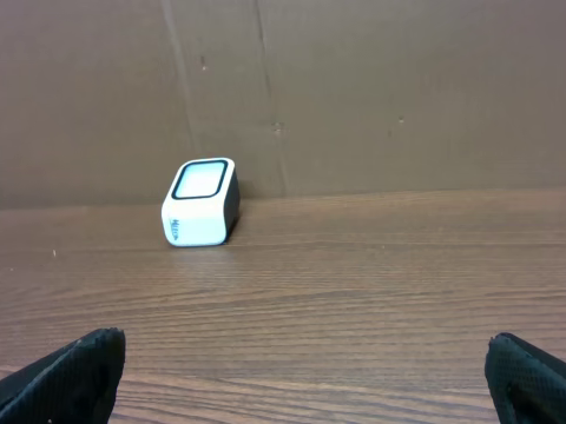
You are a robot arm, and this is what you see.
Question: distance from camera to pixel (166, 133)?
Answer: Roughly 667 millimetres.

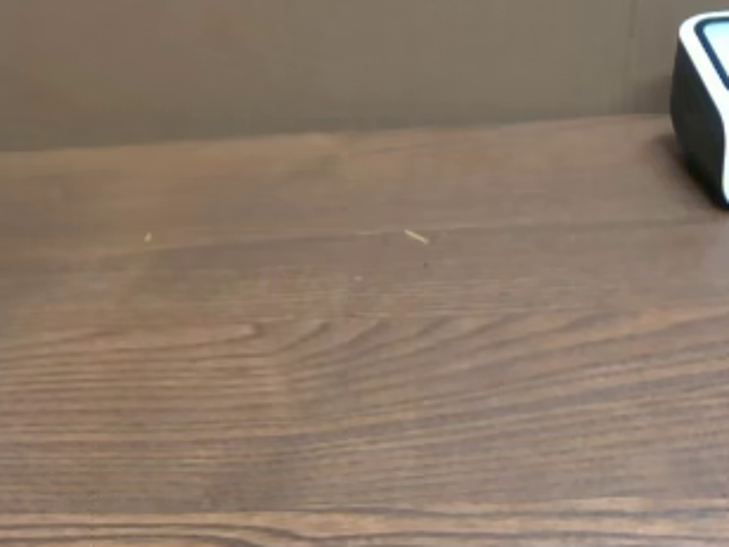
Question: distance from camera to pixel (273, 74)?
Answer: Roughly 604 millimetres.

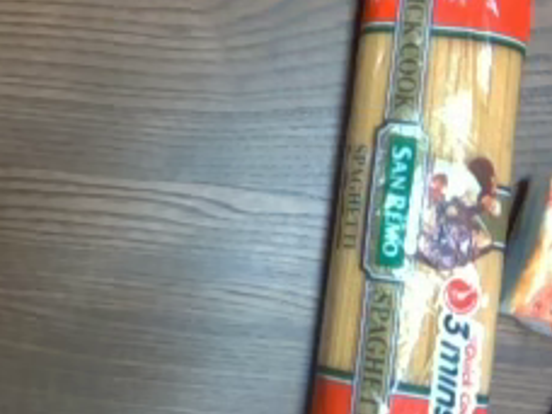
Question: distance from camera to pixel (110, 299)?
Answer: Roughly 420 millimetres.

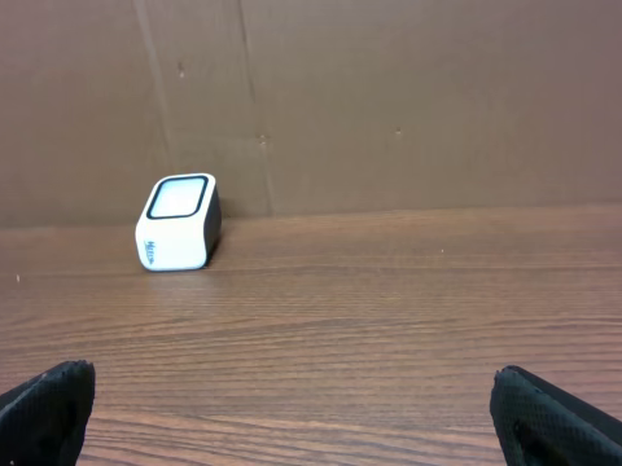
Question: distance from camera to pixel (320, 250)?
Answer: Roughly 545 millimetres.

